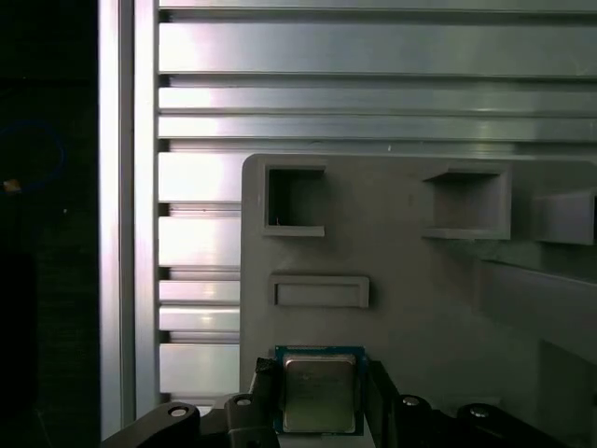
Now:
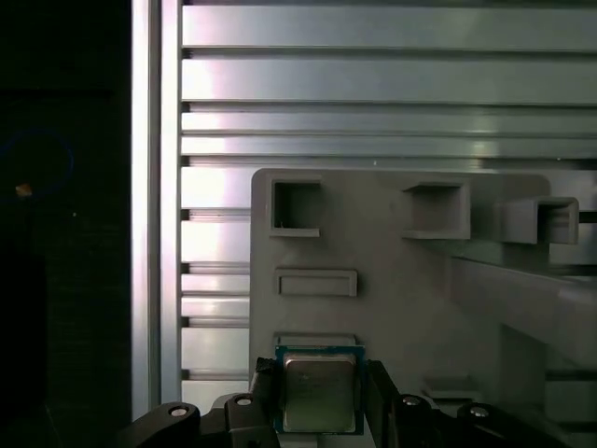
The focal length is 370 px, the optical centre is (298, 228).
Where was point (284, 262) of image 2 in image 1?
[281, 267]
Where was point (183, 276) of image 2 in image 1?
[161, 283]
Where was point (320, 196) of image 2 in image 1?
[325, 187]
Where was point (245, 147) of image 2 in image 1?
[235, 128]
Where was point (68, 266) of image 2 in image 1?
[59, 264]
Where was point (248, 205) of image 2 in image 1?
[239, 198]
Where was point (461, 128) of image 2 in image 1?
[493, 106]
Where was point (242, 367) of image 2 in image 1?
[231, 390]
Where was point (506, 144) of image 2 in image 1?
[546, 125]
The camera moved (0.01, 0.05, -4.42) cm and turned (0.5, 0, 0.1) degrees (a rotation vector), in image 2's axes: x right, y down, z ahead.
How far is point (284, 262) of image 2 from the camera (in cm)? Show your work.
Same point in image 1: (281, 267)
Lens distortion: small
Without the rotation = (281, 267) rotated by (-0.5, 0, -0.1) degrees = (281, 270)
Parallax in y = 270 − 262 = 8 px, too small to triangulate
Depth ≈ 26.5 cm
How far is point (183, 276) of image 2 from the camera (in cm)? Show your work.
Same point in image 1: (161, 283)
Lens distortion: small
Without the rotation = (161, 283) rotated by (-0.5, 0, -0.1) degrees = (161, 287)
Parallax in x = 161 − 183 = -22 px
Pixels from centre = 161 − 298 = -137 px
Depth = (focal length × move right − pixels from centre × move ahead) / parallax = (370 × 0.01 − (-137) × (-4.42)) / (-22) = (3.7 − 605.54) / (-22) = -601.84 / (-22) = 27.4 cm
